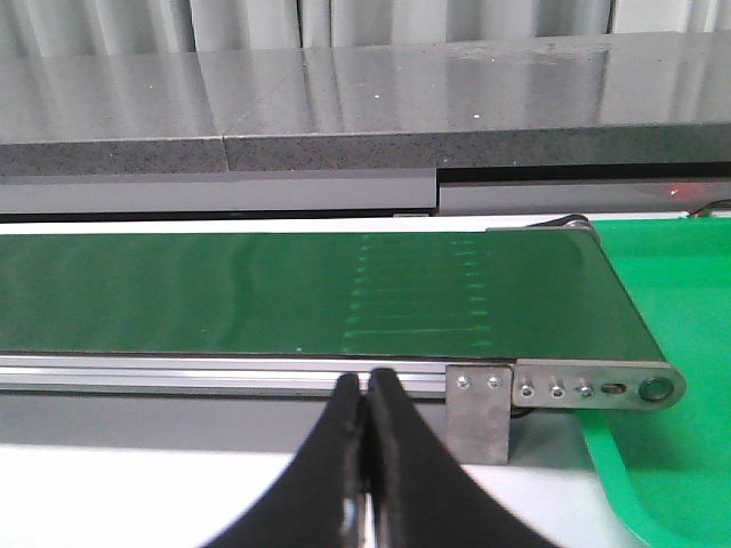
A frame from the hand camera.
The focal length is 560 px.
Distance between the spot at pixel (674, 297) and point (616, 426) please
A rough figure will do. Reply in plain English.
About 6 in.
I need the actual distance from point (17, 162) to point (683, 159), not the on-screen one. A rough figure will do. Reply in plain English.
They're about 27 in apart.
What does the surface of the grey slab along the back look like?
It has a fine speckled texture, like stone.
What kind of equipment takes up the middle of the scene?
It looks like a conveyor with a flat dark green belt and a metal frame.
Which one is farther, camera-wise: the spot at pixel (674, 297) or point (297, 170)? Reply in plain English.
Point (297, 170) is deeper.
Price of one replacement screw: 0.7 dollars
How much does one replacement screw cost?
One replacement screw costs 0.7 dollars.
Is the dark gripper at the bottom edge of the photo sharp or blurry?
Blurry and out of focus.
